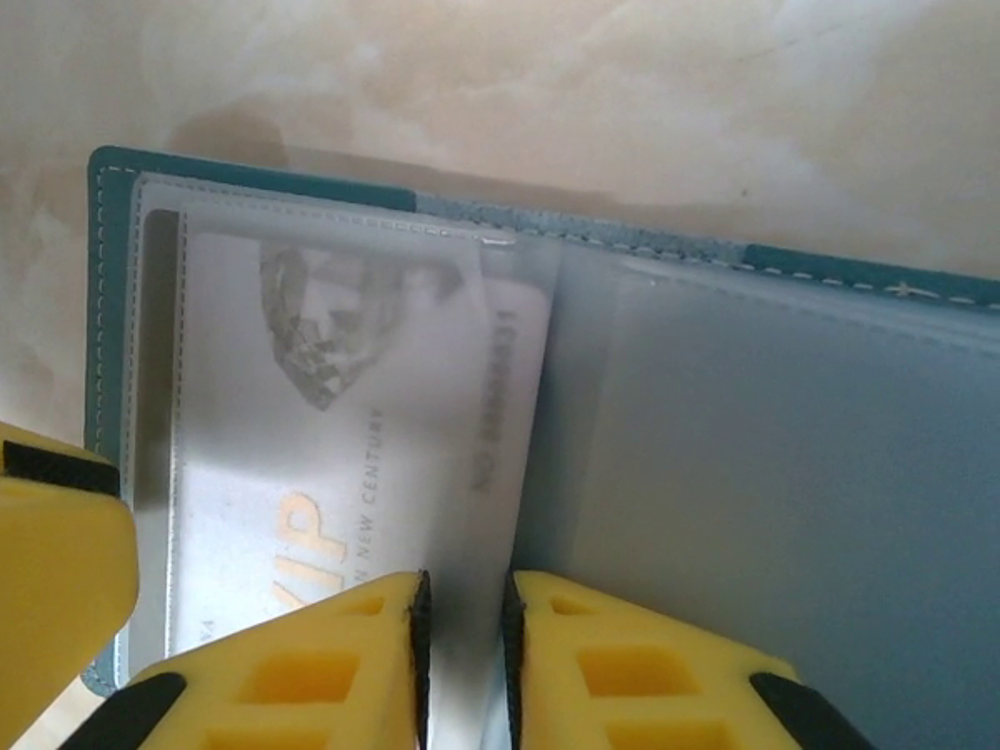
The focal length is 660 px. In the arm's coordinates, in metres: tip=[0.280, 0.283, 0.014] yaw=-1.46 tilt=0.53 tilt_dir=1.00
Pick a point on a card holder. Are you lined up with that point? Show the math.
Card holder: pixel (114, 284)
Spot straight below the gripper: (471, 604)
Error right in the image ~ -0.063 m
Error up in the image ~ 0.045 m
Image right, in the arm's axes = (cos(yaw), sin(yaw)) = (cos(-1.46), sin(-1.46)) = (0.111, -0.994)
Image up, in the arm's axes = (-sin(yaw), cos(yaw)) = (0.994, 0.111)
Move = error right * image right + error up * image up = -0.063 * (0.111, -0.994) + 0.045 * (0.994, 0.111) = (0.038, 0.068) m
Target = tip + move = (0.280, 0.283) + (0.038, 0.068) = (0.318, 0.351) m
Length of the move = sqrt(0.038**2 + 0.068**2) = 0.078 m
Lined up (within 0.02 m)? 0.078 >= 0.02, so no
